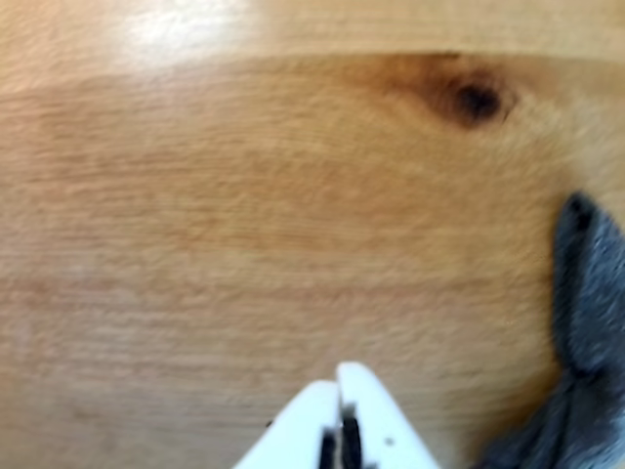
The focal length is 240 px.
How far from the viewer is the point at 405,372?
4.53 inches

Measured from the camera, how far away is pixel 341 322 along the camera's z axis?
0.380ft

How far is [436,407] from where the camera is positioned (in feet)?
0.377

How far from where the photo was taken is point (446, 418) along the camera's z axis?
0.115 m

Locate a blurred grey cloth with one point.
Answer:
[586,332]

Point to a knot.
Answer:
(477, 98)

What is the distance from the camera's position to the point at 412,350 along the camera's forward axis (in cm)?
11.4

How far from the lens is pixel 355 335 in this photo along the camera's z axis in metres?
0.116
